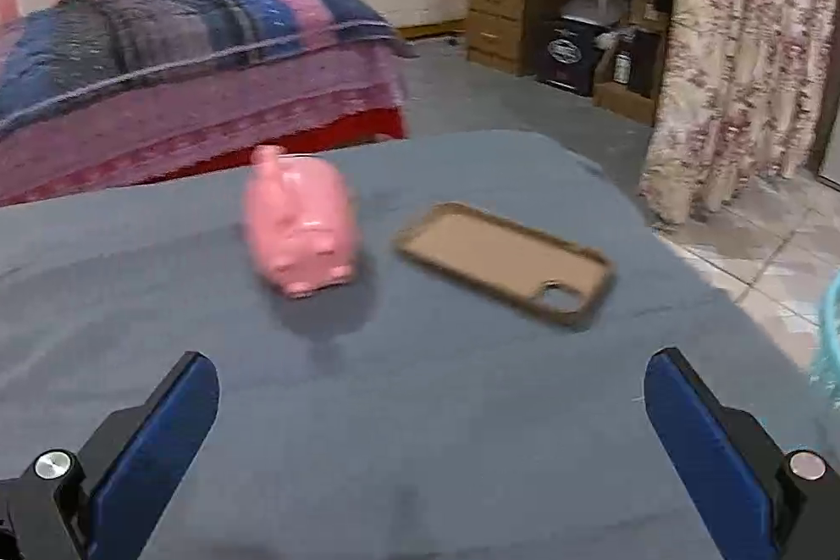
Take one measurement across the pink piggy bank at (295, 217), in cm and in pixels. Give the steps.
Real size ≈ 7.3 cm
Edges: (246, 228), (352, 205)
Size in the image = √((352 - 246)² + (228 - 205)²) = 108 px
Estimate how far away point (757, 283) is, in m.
1.09
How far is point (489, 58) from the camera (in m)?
2.52
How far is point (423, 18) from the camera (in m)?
2.99
